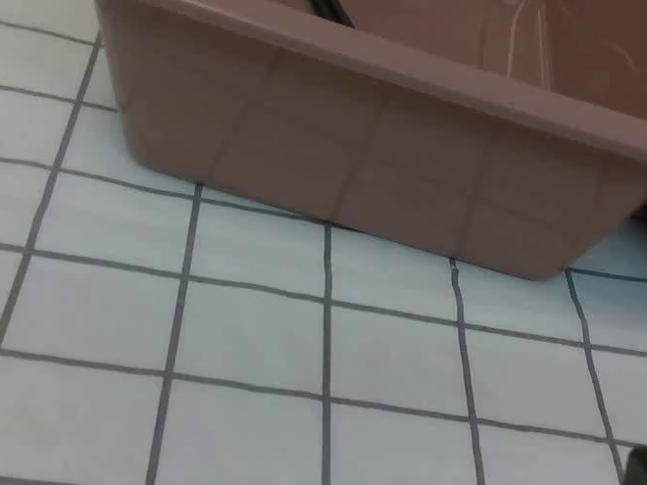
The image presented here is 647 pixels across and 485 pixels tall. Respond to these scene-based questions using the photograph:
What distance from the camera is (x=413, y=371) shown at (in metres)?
0.285

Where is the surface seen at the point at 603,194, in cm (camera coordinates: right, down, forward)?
(8.9, -1.5, 28.1)

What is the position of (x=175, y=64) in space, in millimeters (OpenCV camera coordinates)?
(-44, -53, 270)

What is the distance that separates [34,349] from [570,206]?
172 millimetres

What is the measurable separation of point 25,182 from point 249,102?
0.084 meters

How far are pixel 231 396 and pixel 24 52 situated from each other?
0.578 ft

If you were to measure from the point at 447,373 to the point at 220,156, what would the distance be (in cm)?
10.6

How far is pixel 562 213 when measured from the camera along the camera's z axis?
292 mm

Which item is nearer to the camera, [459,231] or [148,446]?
[148,446]

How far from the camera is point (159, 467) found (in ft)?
0.779

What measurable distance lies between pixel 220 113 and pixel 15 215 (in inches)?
2.93

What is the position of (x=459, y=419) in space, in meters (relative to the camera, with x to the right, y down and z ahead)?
(0.043, 0.056, 0.276)

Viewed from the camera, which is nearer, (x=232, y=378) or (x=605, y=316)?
(x=232, y=378)

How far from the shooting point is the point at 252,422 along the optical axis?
255mm

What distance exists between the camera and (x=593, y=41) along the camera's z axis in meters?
0.417

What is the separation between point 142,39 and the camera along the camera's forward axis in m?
0.264

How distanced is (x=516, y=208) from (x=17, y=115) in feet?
0.592

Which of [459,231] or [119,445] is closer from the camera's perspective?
[119,445]

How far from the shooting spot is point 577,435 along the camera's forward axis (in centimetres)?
28.3

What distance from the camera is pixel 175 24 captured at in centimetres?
25.7

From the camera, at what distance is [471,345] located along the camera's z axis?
0.301m
